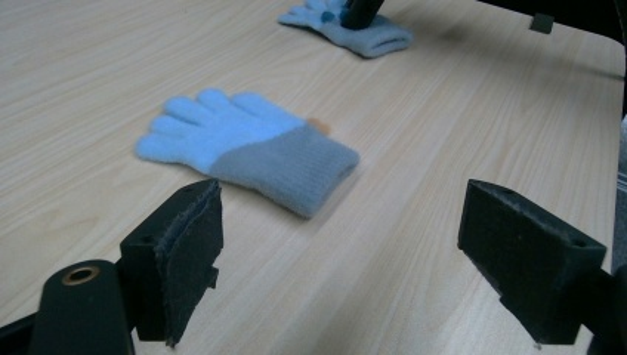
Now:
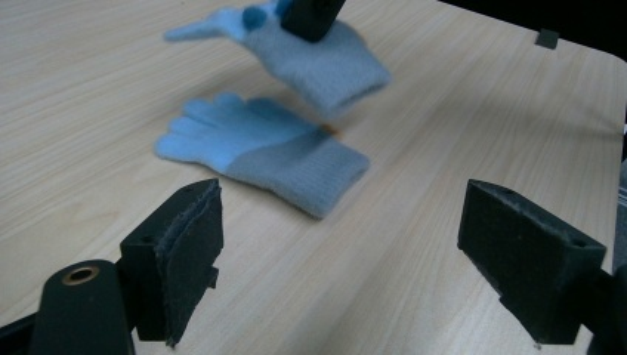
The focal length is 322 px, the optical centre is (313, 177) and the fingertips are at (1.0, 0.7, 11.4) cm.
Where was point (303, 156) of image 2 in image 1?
[290, 153]
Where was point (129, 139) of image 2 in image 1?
[108, 141]
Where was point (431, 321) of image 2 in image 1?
[425, 322]
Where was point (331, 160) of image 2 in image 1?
[319, 156]
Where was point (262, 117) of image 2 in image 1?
[247, 113]
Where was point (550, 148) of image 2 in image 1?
[546, 136]
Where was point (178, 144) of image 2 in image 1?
[159, 144]
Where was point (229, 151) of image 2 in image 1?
[213, 150]
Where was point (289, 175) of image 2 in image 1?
[274, 173]
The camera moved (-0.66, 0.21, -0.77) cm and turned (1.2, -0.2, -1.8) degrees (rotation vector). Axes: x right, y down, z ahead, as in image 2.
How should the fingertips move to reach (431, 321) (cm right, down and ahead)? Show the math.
Same point in image 1: (425, 322)
Lens distortion: small
With the camera's turn undone = (425, 322) rotated by (-1.2, 0.2, 1.8) degrees = (423, 334)
Disparity in y = 334 - 321 = 13 px
Pixels from centre = 334 - 177 = 157 px
Depth = (focal length * move down - pixels from centre * move ahead) / disparity = (322 * 0.21 - 157 * (-0.77)) / 13 = (67.62 - (-120.89)) / 13 = 188.51 / 13 = 14.5 cm
Right of the camera = (x - centre x) * depth / focal length = (431 - 313) * 14.5 / 322 = 5.3 cm
Down from the camera = (y - centre y) * depth / focal length = (321 - 177) * 14.5 / 322 = 6.5 cm
Offset = (right, down, depth) - fingertips = (5.3, 6.5, 14.5) - (1.0, 0.7, 11.4) = (4.3, 5.8, 3.1) cm
Between the fingers? no
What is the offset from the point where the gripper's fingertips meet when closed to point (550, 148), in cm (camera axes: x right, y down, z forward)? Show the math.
Same point in image 1: (546, 136)
Lens distortion: small
With the camera's turn undone = (546, 136) rotated by (-1.2, 0.2, 1.8) degrees = (548, 150)
Disparity in x = 548 - 550 = -2 px, too small to triangulate
Depth by eye ≈ 24.2 cm
Right of the camera ≈ 18.0 cm
Down from the camera ≈ -2.2 cm
Offset = (right, down, depth) - fingertips = (18.0, -2.2, 24.2) - (1.0, 0.7, 11.4) = (17.0, -2.9, 12.8) cm
Between the fingers? no
